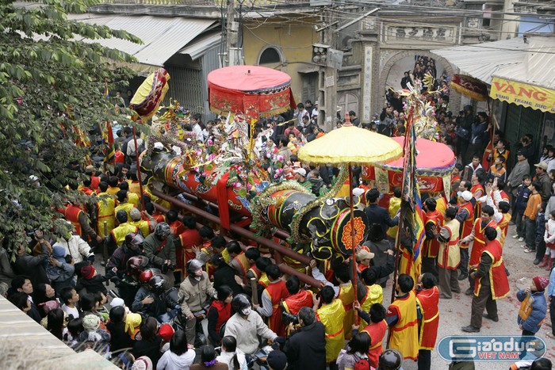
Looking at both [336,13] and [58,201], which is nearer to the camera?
[58,201]

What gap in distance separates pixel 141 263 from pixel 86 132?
177 cm

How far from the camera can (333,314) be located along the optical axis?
639cm

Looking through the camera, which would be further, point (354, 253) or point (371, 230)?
point (371, 230)

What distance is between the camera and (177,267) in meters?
9.38

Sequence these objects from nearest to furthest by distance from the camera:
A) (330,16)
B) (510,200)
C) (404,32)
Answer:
(510,200) < (330,16) < (404,32)

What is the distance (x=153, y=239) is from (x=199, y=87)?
39.3 ft

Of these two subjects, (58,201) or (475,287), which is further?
(475,287)

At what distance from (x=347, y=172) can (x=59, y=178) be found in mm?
3507

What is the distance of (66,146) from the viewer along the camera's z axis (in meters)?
6.82

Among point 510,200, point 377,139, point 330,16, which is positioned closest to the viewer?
point 377,139

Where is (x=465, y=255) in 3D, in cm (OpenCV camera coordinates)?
(314, 118, 959)

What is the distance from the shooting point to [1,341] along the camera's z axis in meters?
2.15

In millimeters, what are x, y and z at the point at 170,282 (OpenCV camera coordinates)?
(-1718, 1560, 9164)

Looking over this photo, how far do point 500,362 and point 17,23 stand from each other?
7.13 metres

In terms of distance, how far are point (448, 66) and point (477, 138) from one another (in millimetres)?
6523

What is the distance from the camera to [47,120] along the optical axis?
21.3 feet

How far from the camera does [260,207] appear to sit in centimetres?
788

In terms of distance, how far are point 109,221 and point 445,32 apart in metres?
13.8

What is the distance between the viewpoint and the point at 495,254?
772 cm

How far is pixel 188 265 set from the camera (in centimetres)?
724

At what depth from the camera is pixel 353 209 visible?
22.0ft

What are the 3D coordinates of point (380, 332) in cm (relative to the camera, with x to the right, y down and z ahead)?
(111, 158, 616)
